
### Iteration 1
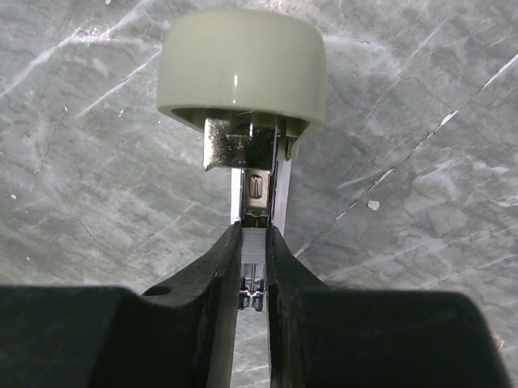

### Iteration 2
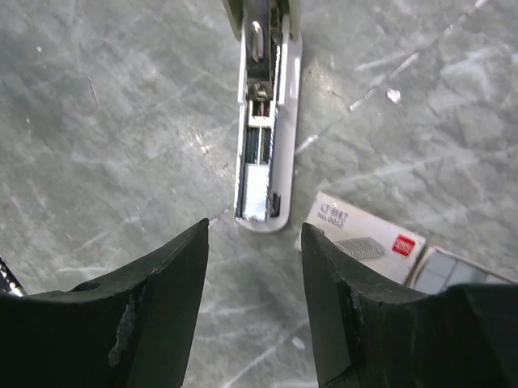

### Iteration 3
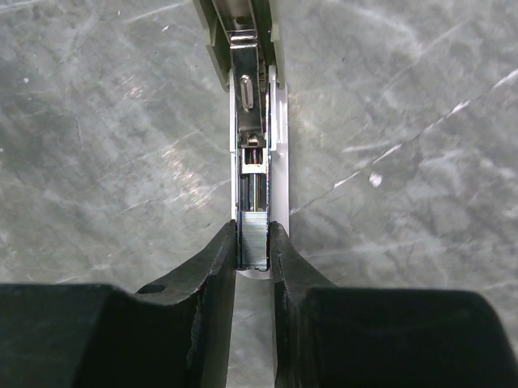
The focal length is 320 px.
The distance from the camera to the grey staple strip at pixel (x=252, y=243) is fourteen centimetres.
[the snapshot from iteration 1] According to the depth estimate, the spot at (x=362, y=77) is fifteen centimetres from the camera.
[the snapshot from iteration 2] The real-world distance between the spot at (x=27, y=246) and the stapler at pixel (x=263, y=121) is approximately eighteen centimetres.
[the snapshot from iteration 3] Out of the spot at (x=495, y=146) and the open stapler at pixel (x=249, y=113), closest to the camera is the open stapler at pixel (x=249, y=113).
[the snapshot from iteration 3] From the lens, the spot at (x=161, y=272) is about eighteen centimetres away.
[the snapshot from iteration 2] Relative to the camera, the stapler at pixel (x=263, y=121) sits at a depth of fifteen centimetres.
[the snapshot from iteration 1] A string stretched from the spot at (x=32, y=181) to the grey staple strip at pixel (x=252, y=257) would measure fourteen centimetres.
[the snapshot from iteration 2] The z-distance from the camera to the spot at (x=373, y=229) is fifteen centimetres.
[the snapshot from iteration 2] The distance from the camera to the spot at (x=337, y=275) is nine centimetres.
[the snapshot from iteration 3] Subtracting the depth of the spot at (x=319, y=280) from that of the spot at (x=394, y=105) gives eight centimetres.
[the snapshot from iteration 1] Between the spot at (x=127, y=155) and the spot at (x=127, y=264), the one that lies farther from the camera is the spot at (x=127, y=264).
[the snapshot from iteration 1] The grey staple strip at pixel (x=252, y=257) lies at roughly fifteen centimetres from the camera.
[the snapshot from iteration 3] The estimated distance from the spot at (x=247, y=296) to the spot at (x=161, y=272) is five centimetres.
